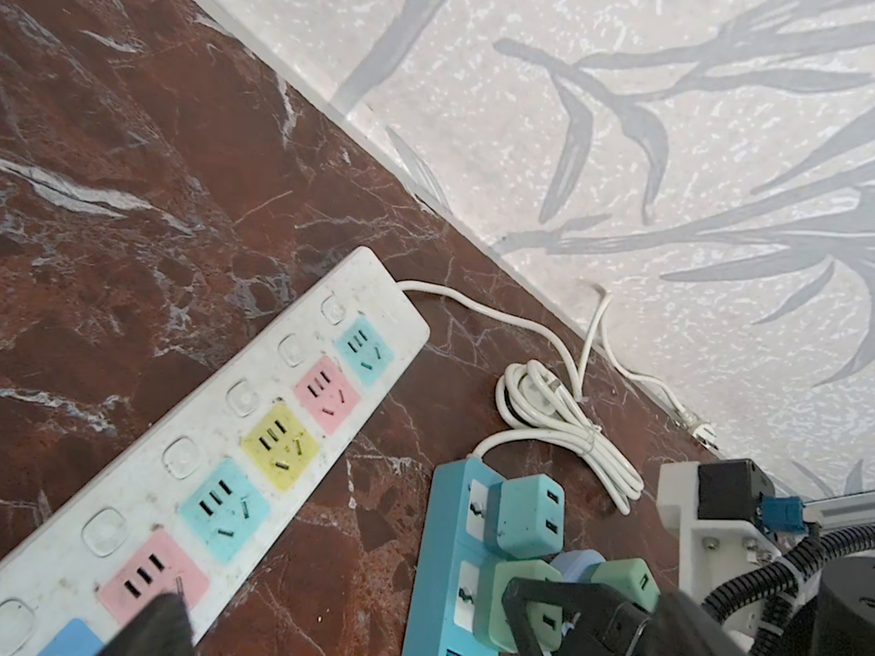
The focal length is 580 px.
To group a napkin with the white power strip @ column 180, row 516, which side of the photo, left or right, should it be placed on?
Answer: left
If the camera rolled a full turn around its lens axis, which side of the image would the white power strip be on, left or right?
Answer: left
